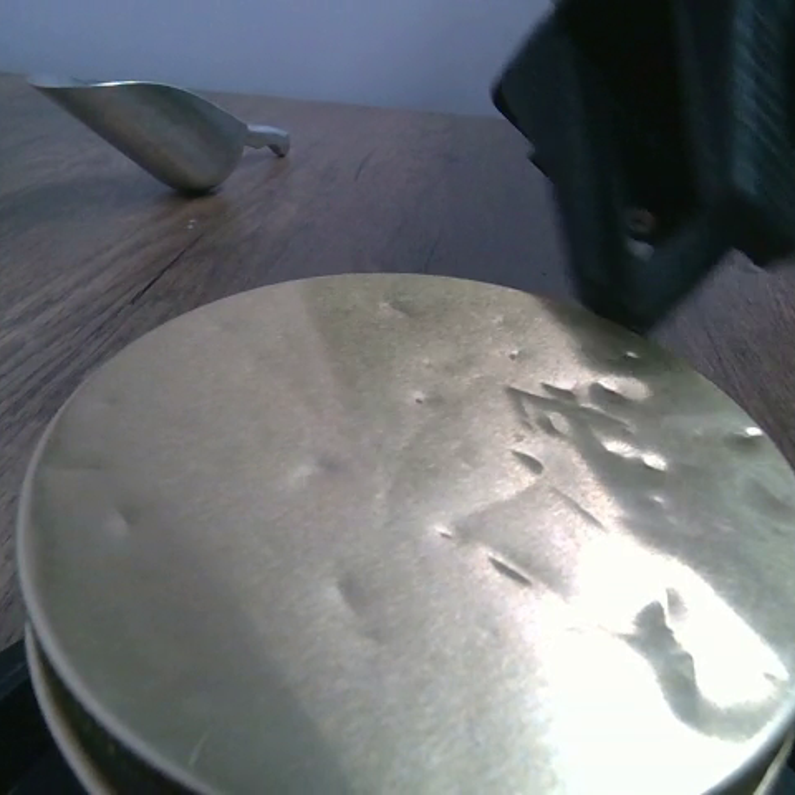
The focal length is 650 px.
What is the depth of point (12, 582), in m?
0.134
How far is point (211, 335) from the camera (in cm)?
9.0
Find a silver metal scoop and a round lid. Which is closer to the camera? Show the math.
Silver metal scoop: at (181, 136), depth ≈ 30.6 cm
Round lid: at (368, 534), depth ≈ 6.4 cm
Comparison: 6.4 < 30.6
Closer to the camera: round lid
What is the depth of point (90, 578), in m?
0.058
